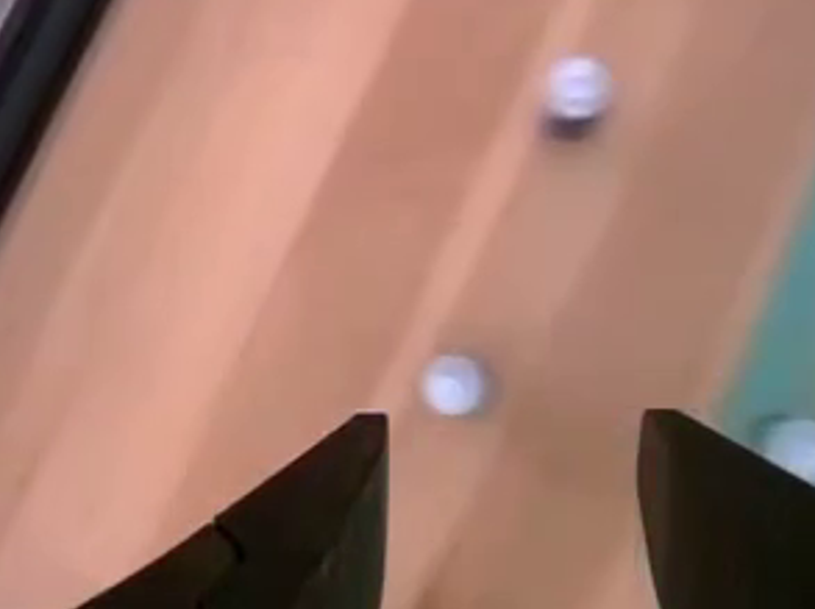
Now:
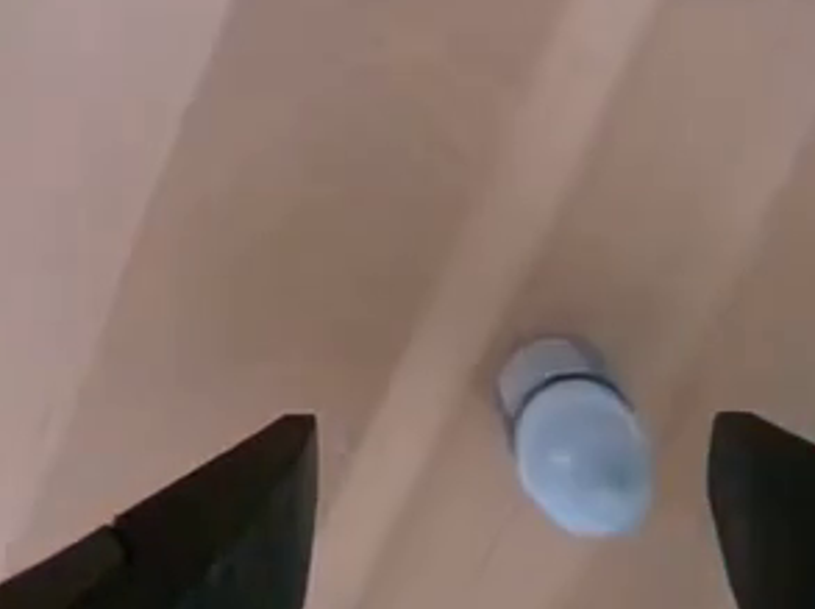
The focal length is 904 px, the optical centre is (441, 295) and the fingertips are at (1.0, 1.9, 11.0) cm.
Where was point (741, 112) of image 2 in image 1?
[554, 246]
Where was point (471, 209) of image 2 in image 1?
[421, 290]
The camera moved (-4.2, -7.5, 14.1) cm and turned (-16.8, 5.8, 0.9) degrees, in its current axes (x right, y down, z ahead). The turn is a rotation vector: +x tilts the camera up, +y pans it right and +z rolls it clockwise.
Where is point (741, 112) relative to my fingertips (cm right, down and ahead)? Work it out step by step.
Same point in image 1: (554, 246)
Lens distortion: small
Without the rotation = (554, 246) rotated by (16.8, -5.8, -0.9) degrees = (462, -32)
Disparity in x = 462 - 741 = -279 px
Pixels from centre = 462 - 441 = 21 px
Depth = (focal length * move right - pixels from centre * move ahead) / disparity = (904 * (-4.2) - 21 * 14.1) / (-279) = (-3796.8 - 296.1) / (-279) = -4092.9 / (-279) = 14.7 cm
Right of the camera = (x - centre x) * depth / focal length = (741 - 441) * 14.7 / 904 = 4.9 cm
Down from the camera = (y - centre y) * depth / focal length = (112 - 295) * 14.7 / 904 = -3.0 cm
From the fingertips = (right, down, depth) - fingertips = (4.9, -3.0, 14.7) - (1.0, 1.9, 11.0) = (3.9, -4.9, 3.7) cm
Between the fingers? no
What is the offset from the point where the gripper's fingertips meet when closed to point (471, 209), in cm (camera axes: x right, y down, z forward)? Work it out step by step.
Same point in image 1: (421, 290)
Lens distortion: small
Without the rotation = (421, 290) rotated by (16.8, -5.8, -0.9) degrees = (323, 16)
Disparity in y = 16 - 209 = -193 px
Pixels from centre = 16 - 295 = -279 px
Depth = (focal length * move down - pixels from centre * move ahead) / disparity = (904 * (-7.5) - (-279) * 14.1) / (-193) = (-6780 - (-3933.9)) / (-193) = -2846.1 / (-193) = 14.7 cm
Right of the camera = (x - centre x) * depth / focal length = (471 - 441) * 14.7 / 904 = 0.5 cm
Down from the camera = (y - centre y) * depth / focal length = (209 - 295) * 14.7 / 904 = -1.4 cm
From the fingertips = (right, down, depth) - fingertips = (0.5, -1.4, 14.7) - (1.0, 1.9, 11.0) = (-0.5, -3.3, 3.7) cm
Between the fingers? no
